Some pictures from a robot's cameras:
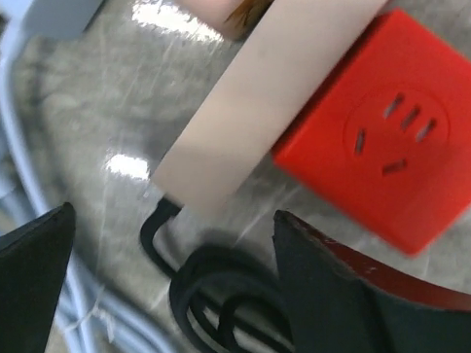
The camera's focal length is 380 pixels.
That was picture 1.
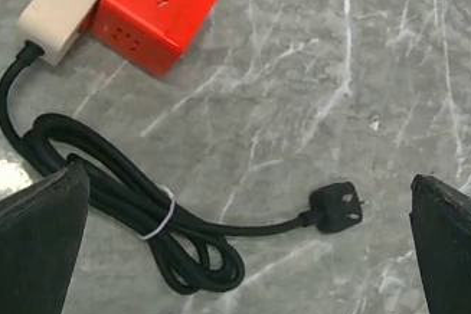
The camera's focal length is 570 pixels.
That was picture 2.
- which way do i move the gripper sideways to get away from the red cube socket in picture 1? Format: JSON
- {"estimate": "left"}
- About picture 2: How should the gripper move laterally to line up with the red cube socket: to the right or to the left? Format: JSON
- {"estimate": "left"}
